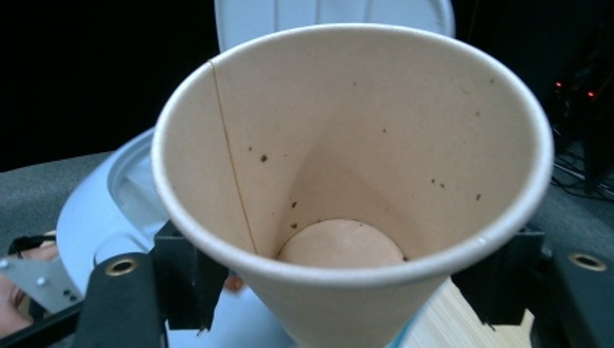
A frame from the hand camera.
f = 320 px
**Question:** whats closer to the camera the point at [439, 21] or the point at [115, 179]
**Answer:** point at [439, 21]

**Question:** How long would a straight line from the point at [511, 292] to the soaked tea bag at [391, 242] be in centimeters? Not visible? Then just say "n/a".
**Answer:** n/a

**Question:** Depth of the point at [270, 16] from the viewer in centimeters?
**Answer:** 20.4

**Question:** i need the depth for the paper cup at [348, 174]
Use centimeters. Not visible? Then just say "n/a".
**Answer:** 13.8

